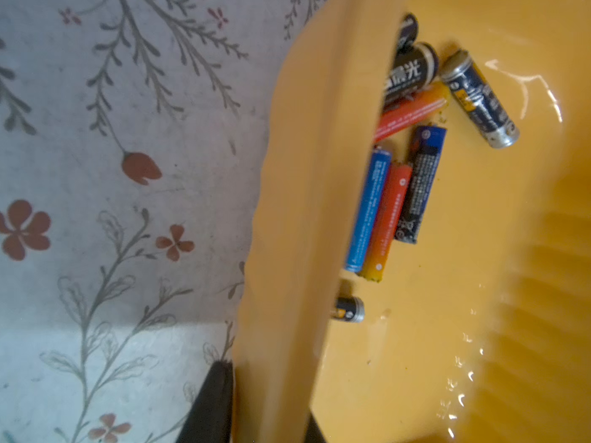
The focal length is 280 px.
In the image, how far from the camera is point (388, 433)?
0.155 metres

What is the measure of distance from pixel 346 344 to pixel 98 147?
0.121 m

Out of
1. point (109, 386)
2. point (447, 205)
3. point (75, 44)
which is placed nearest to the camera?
point (75, 44)

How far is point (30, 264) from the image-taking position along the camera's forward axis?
0.080 m

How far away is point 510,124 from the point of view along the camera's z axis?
127mm

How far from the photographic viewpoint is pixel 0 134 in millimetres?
69

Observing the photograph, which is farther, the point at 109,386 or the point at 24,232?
the point at 109,386

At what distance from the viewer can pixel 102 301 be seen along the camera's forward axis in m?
0.091

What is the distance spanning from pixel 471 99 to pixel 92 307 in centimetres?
15.8

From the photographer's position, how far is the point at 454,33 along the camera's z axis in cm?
11.5

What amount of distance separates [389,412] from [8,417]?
162 millimetres

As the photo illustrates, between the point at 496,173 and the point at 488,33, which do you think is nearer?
the point at 488,33

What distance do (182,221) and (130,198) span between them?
18mm

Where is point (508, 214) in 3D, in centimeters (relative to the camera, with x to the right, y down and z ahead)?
(10.0, -0.4, 15.0)

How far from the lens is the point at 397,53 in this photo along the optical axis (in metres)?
0.101

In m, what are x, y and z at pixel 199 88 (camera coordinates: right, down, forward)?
(-0.031, -0.040, 0.086)

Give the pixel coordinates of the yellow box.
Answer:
(292, 184)

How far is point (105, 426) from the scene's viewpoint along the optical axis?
0.103 metres
